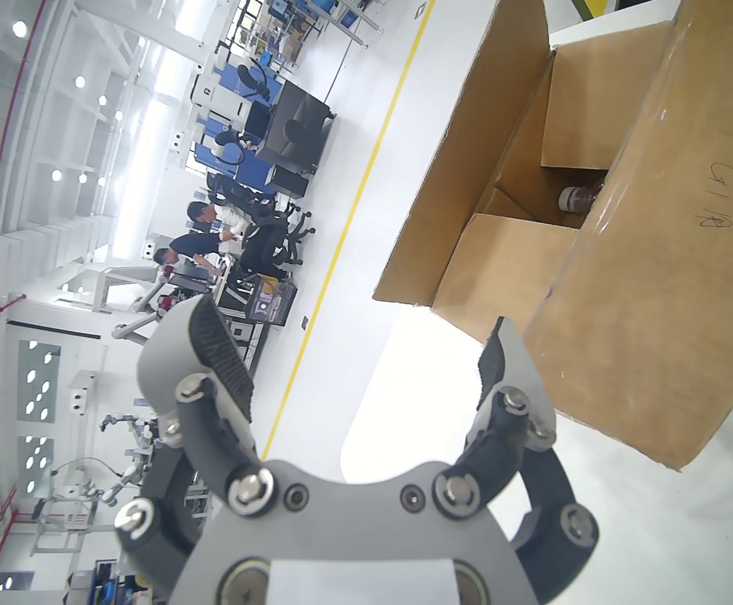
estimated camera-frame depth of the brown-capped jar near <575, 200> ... 1 foot
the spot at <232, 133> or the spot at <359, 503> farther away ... The spot at <232, 133>
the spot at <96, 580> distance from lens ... 12 feet
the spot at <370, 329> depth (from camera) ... 6 feet
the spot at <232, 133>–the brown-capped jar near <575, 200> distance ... 13 feet
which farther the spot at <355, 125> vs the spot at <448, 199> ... The spot at <355, 125>
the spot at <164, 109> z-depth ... 18 feet
